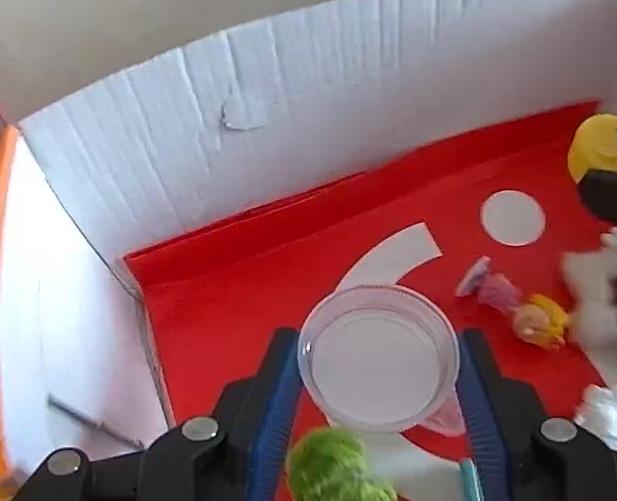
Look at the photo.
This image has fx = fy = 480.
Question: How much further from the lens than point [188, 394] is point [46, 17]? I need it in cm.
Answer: 80.0 centimeters

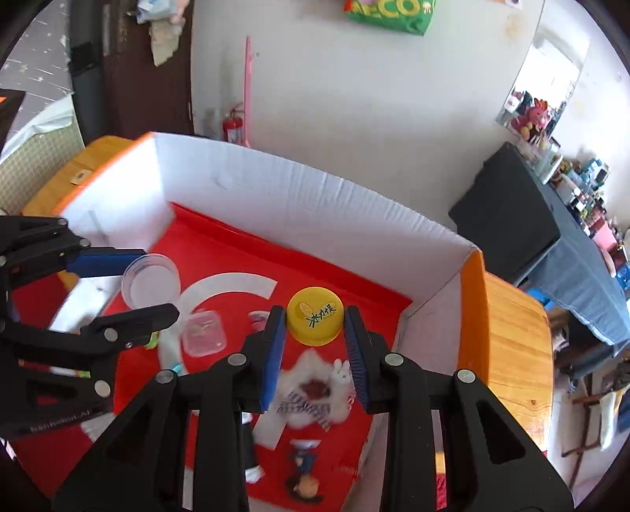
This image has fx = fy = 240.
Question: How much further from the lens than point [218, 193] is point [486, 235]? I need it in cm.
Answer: 59.6 centimeters

